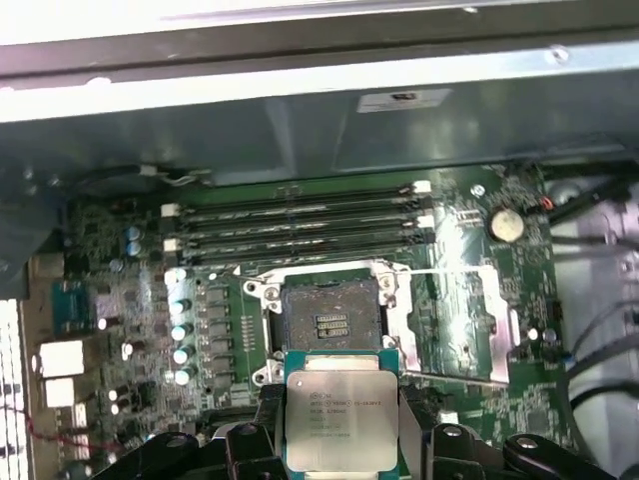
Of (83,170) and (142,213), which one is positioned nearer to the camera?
(83,170)

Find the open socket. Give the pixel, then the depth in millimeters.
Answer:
[333, 318], 241 millimeters

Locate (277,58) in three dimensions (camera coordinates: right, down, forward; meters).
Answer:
(-0.010, -0.046, 0.097)

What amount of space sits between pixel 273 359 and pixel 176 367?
0.196 feet

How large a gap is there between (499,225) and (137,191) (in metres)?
0.220

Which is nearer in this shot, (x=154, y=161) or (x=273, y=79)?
(x=273, y=79)

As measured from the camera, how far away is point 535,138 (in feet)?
0.670

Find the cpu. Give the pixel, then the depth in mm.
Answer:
(339, 420), 149 mm

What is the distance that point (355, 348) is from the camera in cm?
23.9

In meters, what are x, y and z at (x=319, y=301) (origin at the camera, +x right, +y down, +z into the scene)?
(0.002, 0.035, 0.241)

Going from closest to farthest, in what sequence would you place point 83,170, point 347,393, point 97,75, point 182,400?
point 97,75 < point 347,393 < point 83,170 < point 182,400

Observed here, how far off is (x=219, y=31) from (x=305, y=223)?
154 millimetres

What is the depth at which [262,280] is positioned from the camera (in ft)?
0.784

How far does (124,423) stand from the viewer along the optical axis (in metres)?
0.235

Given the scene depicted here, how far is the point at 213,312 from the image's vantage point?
0.238 m

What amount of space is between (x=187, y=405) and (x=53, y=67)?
7.96 inches

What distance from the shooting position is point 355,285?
0.792ft

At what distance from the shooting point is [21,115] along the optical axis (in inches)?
3.77

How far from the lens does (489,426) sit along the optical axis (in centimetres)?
24.3
